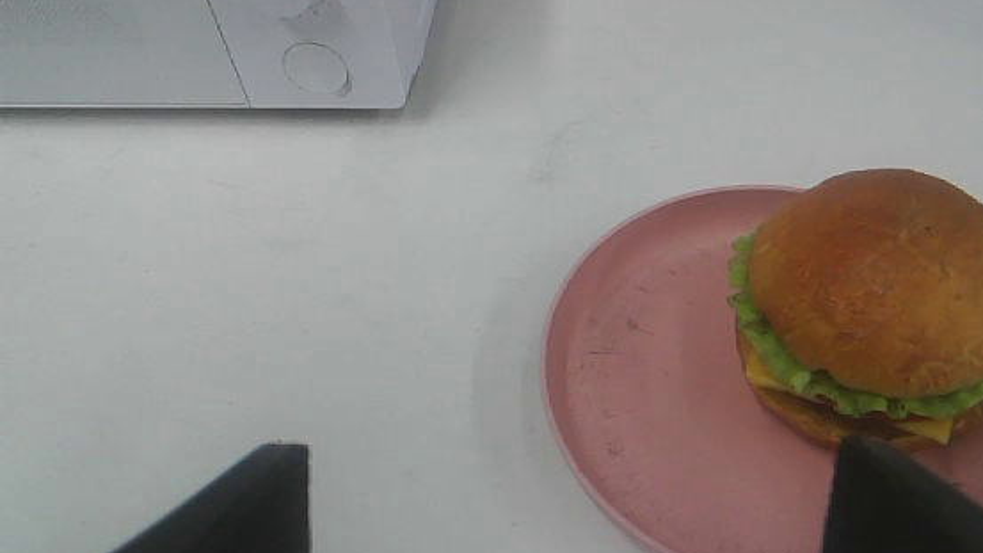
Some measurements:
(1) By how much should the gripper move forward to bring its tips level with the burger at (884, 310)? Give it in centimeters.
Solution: 19.3 cm
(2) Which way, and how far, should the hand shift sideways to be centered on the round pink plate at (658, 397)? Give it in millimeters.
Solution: 46 mm right
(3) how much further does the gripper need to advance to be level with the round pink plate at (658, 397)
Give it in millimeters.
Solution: 253 mm
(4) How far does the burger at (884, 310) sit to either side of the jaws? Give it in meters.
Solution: 0.118 m right
